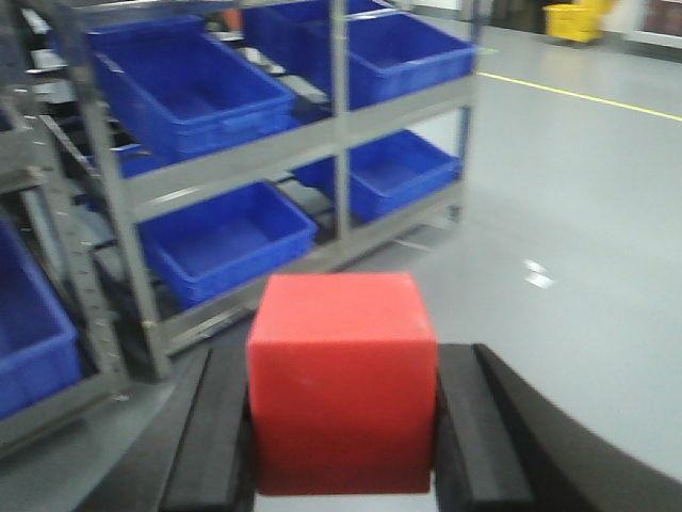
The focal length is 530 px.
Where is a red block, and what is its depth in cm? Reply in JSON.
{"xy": [344, 351], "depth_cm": 9.0}
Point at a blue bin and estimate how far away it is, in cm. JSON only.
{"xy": [38, 356], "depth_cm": 110.1}
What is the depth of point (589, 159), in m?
2.461
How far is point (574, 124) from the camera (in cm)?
282.1
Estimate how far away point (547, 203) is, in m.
2.126
